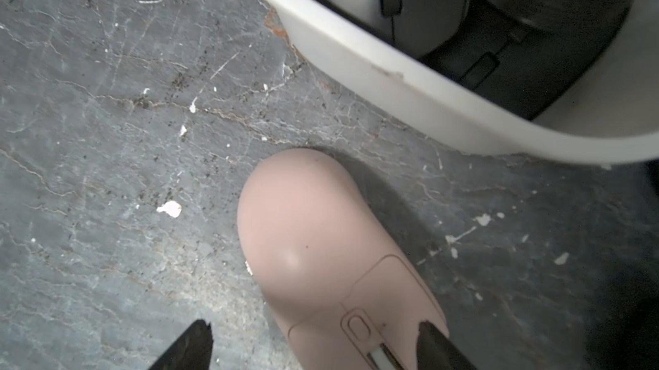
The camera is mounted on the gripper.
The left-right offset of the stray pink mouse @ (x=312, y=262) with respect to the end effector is 2 mm left.
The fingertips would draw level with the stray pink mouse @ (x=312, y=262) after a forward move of 18 mm.
